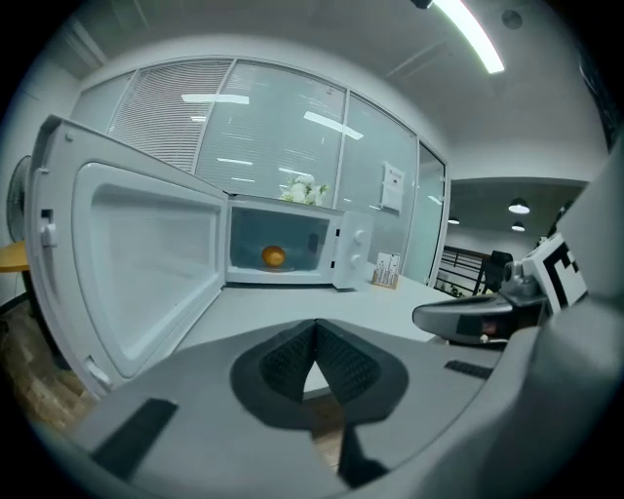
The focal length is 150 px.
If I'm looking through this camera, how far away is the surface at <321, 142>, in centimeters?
103.6 cm
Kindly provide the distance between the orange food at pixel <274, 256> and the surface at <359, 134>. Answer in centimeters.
139.8 cm
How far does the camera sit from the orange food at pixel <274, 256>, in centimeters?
43.9 cm
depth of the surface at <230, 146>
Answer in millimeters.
831 mm
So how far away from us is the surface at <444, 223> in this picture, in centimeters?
189.1 cm
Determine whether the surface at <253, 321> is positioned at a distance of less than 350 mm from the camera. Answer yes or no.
yes
